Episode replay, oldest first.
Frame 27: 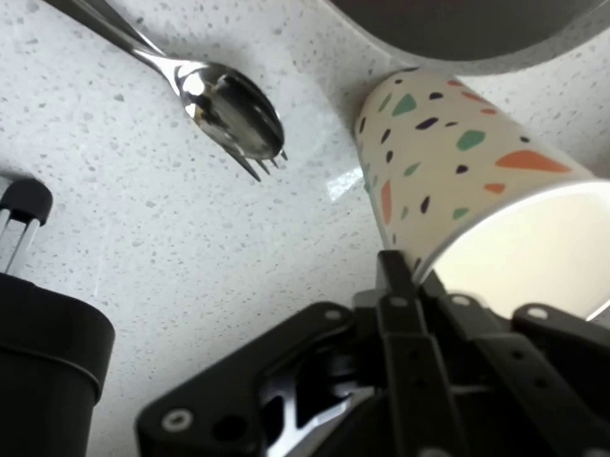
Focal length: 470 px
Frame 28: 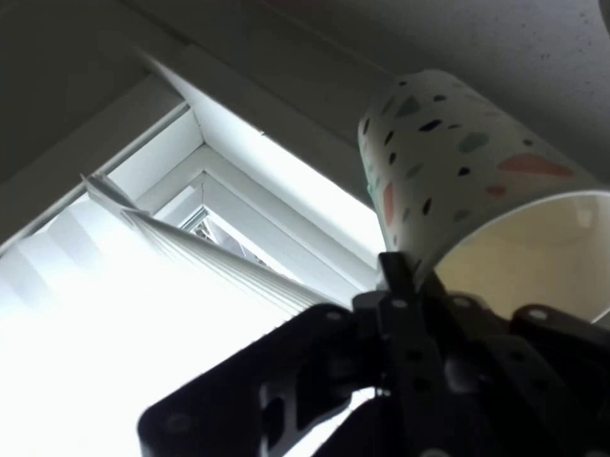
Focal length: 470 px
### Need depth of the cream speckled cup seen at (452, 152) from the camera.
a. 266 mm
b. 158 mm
b. 158 mm

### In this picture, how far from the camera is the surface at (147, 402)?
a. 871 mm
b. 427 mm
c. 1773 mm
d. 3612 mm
b. 427 mm

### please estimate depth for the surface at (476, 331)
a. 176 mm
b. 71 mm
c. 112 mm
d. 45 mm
c. 112 mm

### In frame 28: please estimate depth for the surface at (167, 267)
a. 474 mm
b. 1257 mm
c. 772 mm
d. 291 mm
a. 474 mm

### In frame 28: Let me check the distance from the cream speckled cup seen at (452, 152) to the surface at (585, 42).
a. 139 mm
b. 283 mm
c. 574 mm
b. 283 mm

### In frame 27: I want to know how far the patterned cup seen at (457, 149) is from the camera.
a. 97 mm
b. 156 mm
b. 156 mm

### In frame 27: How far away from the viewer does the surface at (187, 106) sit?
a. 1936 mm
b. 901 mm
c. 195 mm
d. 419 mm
c. 195 mm

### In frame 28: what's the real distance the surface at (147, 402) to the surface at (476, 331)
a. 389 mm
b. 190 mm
a. 389 mm

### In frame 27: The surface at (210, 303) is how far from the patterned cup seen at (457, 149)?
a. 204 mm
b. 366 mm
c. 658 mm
a. 204 mm

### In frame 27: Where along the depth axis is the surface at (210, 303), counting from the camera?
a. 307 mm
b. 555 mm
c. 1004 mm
a. 307 mm

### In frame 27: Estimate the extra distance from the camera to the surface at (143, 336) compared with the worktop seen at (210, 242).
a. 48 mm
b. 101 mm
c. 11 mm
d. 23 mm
a. 48 mm

